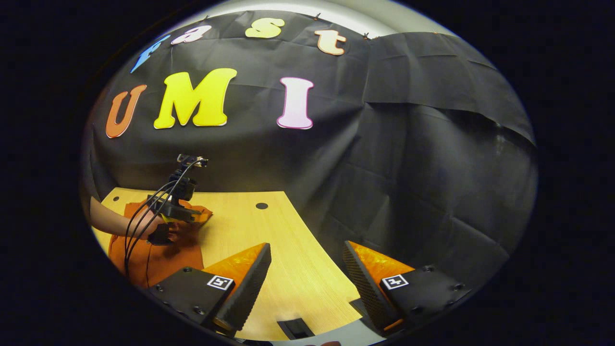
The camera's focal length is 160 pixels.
Operator: Does the surface at (347, 252) lie farther from the camera than the surface at (209, 275)?
Robot: Yes
Operator: Does the surface at (289, 74) lie farther from the camera than the surface at (289, 191)?
Robot: No
Operator: Does the surface at (350, 267) lie farther from the camera than the surface at (362, 97)?
Robot: No
Operator: distance camera the surface at (367, 286)
Use cm. Reply in plain English.
Robot: The surface at (367, 286) sits about 7.1 centimetres away.
Operator: Please compute the straight-line distance between the surface at (347, 252) and the surface at (362, 97). Use cm. Reply in plain English.
Robot: Best guess: 100.0 centimetres.
